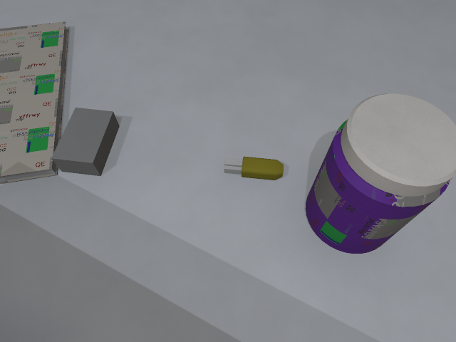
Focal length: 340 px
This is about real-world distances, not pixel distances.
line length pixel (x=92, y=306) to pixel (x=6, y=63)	26.6 cm
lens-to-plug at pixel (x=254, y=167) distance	28.0 cm
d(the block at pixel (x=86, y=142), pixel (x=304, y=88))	21.4 cm
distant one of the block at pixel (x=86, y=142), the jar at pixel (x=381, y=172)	the block
